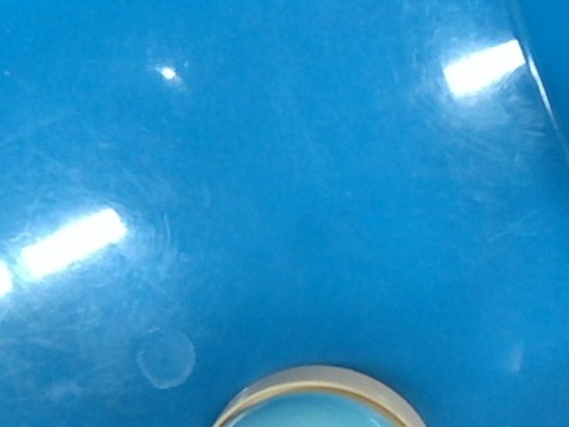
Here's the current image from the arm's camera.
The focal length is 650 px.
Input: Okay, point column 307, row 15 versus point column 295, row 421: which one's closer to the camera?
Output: Of point column 295, row 421 and point column 307, row 15, the one nearer the lens is point column 295, row 421.
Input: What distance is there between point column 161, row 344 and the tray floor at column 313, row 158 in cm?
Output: The distance from point column 161, row 344 to the tray floor at column 313, row 158 is 6.3cm.
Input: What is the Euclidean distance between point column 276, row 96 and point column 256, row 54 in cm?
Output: Point column 276, row 96 and point column 256, row 54 sit about 1.2cm from each other.
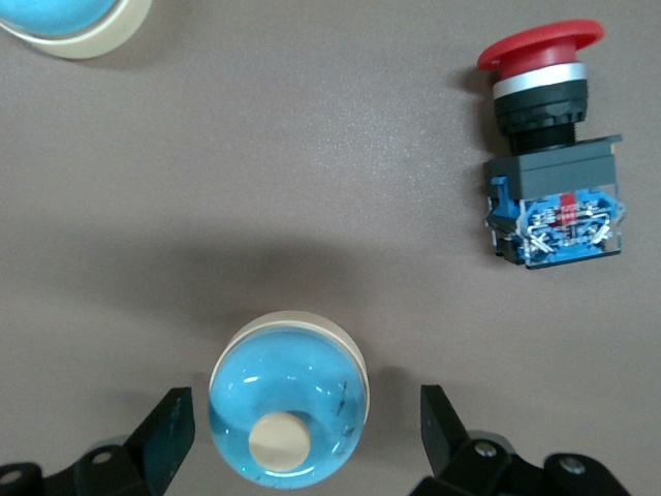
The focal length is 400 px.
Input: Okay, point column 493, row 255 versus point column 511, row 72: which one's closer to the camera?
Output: Of point column 511, row 72 and point column 493, row 255, the one nearer the lens is point column 511, row 72.
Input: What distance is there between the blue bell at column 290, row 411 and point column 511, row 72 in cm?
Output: The distance from the blue bell at column 290, row 411 to point column 511, row 72 is 13.3cm.
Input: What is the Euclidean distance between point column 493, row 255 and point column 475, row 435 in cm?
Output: Point column 493, row 255 and point column 475, row 435 sit about 7.6cm from each other.
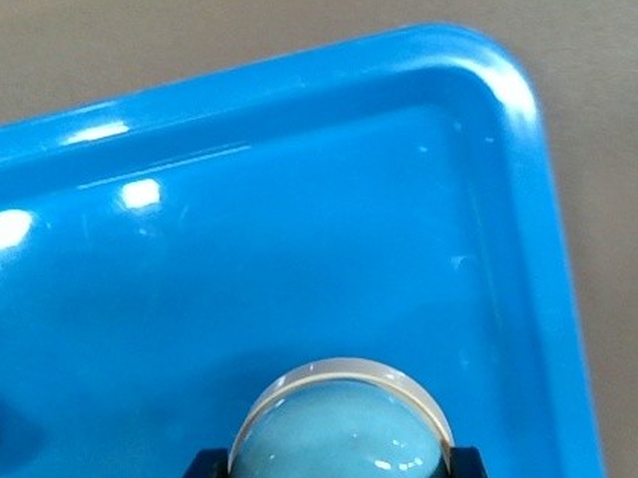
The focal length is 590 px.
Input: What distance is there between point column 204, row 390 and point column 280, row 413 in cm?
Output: The distance from point column 204, row 390 to point column 280, row 413 is 11.3cm.
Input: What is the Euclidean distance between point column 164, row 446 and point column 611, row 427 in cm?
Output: Point column 164, row 446 and point column 611, row 427 sit about 19.1cm from each other.
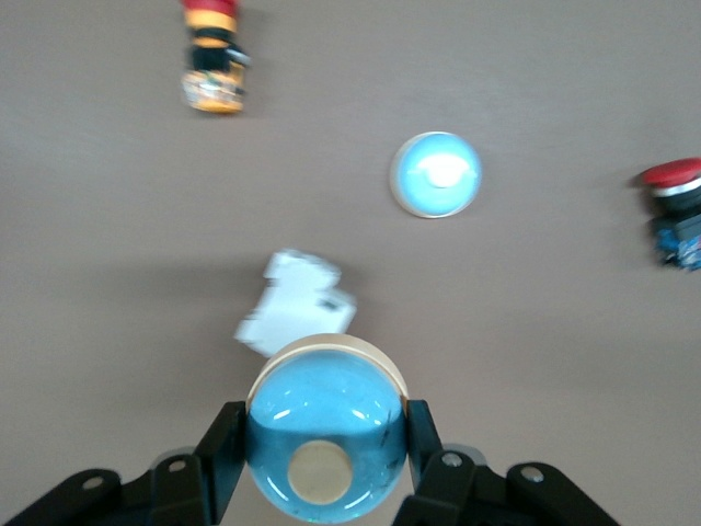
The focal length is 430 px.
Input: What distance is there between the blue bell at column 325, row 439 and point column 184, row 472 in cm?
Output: The distance from the blue bell at column 325, row 439 to point column 184, row 472 is 4.2cm.
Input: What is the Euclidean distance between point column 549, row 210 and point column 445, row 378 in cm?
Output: Point column 549, row 210 and point column 445, row 378 sit about 16.0cm from each other.
